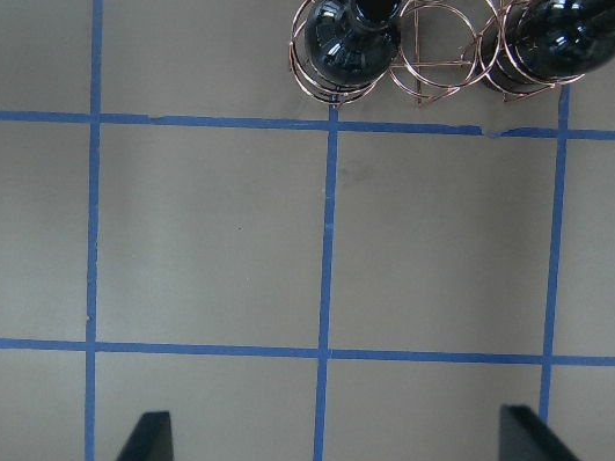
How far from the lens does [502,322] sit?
22.39 inches

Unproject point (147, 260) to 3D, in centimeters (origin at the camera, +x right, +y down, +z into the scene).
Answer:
(-16.6, 3.1, 55.4)

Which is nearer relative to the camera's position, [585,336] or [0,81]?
[0,81]

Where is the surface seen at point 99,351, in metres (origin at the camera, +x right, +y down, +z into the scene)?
(-0.219, 0.127, 0.561)

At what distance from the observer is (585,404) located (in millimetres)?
579

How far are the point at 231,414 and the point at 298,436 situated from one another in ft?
0.246

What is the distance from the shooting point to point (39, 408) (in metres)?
0.565

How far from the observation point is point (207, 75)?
1.768ft

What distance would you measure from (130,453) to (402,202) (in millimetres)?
462

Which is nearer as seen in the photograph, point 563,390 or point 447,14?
point 447,14

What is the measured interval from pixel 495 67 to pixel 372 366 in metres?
0.319

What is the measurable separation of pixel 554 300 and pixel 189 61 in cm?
45.2

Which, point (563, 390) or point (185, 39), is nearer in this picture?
point (185, 39)

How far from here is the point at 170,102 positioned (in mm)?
540

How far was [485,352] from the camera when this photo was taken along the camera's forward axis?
1.873 feet

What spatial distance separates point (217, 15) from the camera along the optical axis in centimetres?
53.4

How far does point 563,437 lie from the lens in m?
0.581

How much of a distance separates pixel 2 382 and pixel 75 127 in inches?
11.04

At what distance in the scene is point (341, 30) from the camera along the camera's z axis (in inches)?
14.29

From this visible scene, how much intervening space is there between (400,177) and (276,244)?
14.6 centimetres

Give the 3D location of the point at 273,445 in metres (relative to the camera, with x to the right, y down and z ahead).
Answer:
(-0.036, 0.229, 0.574)
